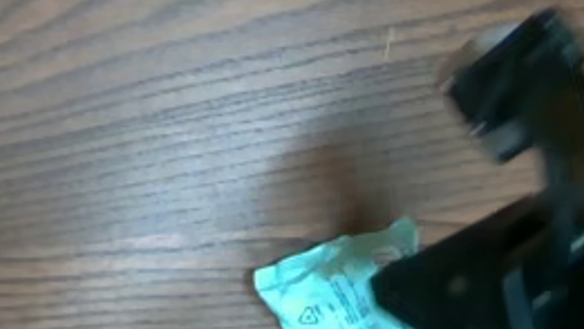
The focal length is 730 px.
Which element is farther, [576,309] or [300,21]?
[300,21]

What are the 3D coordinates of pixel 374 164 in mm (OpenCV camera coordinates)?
(43, 0, 380)

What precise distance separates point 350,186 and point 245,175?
5.5 centimetres

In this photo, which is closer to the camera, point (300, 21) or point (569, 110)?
point (569, 110)

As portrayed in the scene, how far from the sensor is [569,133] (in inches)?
8.89

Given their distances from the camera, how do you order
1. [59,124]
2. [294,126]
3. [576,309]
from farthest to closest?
[294,126] > [59,124] > [576,309]

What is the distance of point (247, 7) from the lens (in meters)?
0.372

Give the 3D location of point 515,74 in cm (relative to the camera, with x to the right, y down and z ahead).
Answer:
(7.0, -2.8, 22.8)

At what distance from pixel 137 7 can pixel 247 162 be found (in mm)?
93

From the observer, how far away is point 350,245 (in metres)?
0.360

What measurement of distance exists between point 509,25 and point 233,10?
0.158 metres

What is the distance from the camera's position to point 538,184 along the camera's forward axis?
0.402 meters

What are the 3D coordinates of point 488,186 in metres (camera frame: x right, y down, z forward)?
(0.107, 0.012, 0.396)

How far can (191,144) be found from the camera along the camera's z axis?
0.356 meters

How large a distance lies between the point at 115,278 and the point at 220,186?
0.066m

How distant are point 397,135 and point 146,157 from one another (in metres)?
0.131

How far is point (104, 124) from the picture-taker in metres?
0.346

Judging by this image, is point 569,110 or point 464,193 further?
point 464,193

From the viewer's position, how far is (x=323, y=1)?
0.384 metres

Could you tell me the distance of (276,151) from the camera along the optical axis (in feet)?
1.202

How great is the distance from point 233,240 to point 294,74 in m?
0.090

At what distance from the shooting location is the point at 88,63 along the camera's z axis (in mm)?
347

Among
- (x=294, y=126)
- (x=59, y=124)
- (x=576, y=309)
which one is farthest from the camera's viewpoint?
(x=294, y=126)
